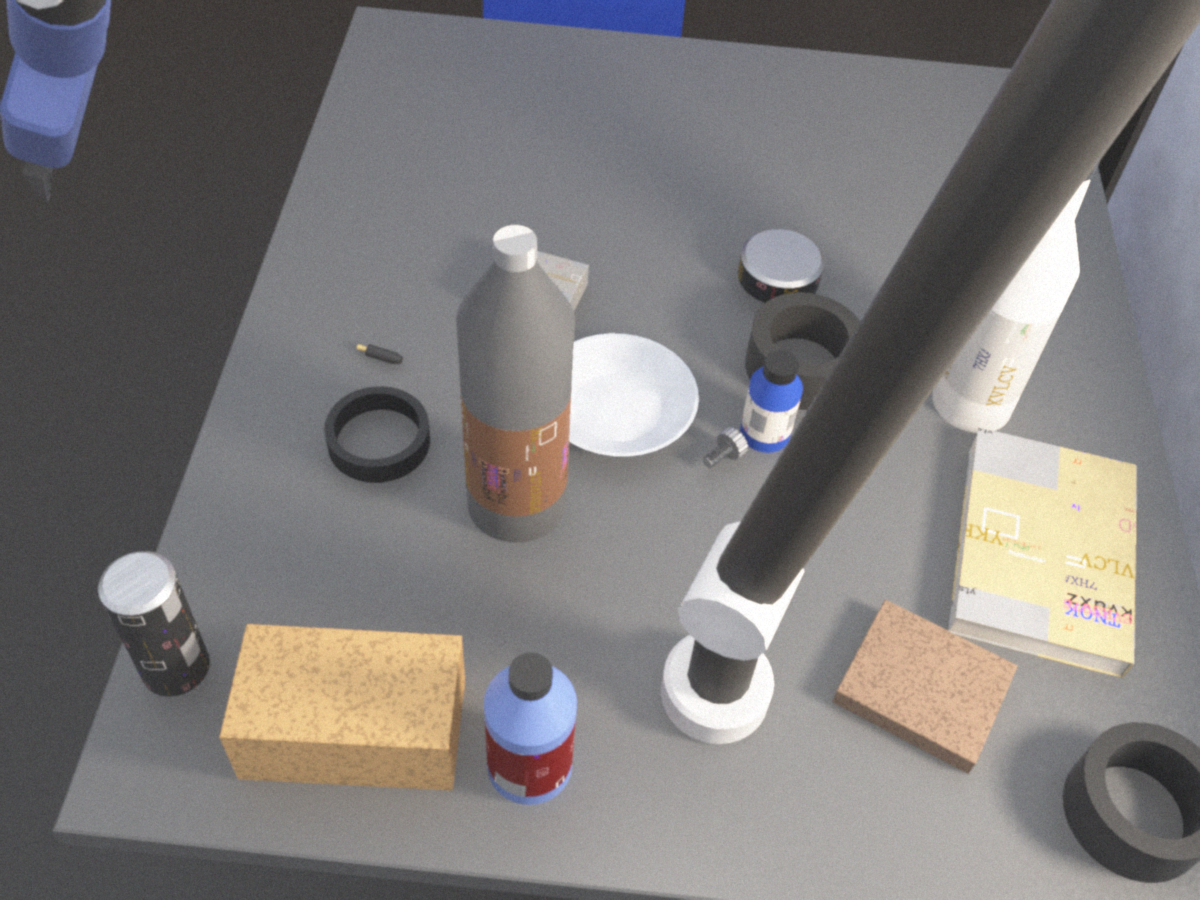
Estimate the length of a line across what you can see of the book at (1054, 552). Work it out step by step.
Real span ≈ 14.9 cm
Opposite edges: (959, 541), (1134, 562)
Apparent span = √((1134 - 959)² + (562 - 541)²) = 176 px
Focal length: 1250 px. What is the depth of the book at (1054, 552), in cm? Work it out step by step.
Distance from the camera = focal length × real span / apparent span = 1250 × 14.9 / 176 = 105.8 cm
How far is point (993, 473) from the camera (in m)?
1.124
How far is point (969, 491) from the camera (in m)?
1.126
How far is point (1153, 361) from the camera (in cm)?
151.1
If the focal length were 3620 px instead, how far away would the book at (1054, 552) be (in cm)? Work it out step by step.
Distance from the camera = focal length × real span / apparent span = 3620 × 14.9 / 176 = 306.5 cm
